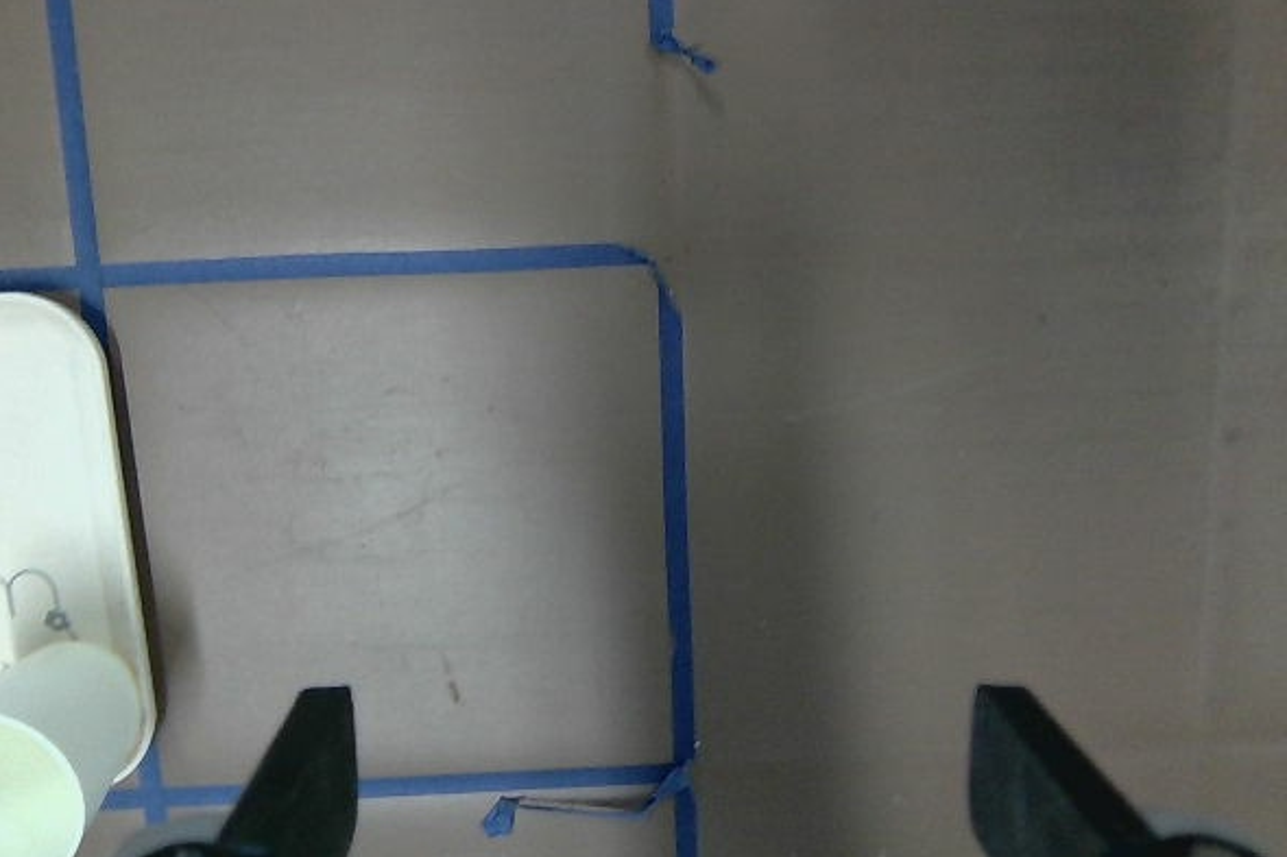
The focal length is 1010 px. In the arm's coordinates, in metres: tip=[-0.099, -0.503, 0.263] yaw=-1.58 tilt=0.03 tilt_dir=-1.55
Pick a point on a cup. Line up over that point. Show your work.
Cup: pixel (1, 777)
Where the gripper would land: (612, 406)
Error right in the picture: about -0.262 m
Error up in the picture: about -0.147 m
Picture right, in the arm's axes = (cos(yaw), sin(yaw)) = (cos(-1.58), sin(-1.58)) = (-0.009, -1.000)
Picture up, in the arm's axes = (-sin(yaw), cos(yaw)) = (1.000, -0.009)
Move = error right * picture right + error up * picture up = -0.262 * (-0.009, -1.000) + (-0.147) * (1.000, -0.009) = (-0.145, 0.263) m
New position = tip + move = (-0.099, -0.503) + (-0.145, 0.263) = (-0.244, -0.240) m
Distance to move = sqrt((-0.145)^2 + 0.263^2) = 0.300 m
Lined up to begin with (within 0.02 m)? 0.300 >= 0.02, so no
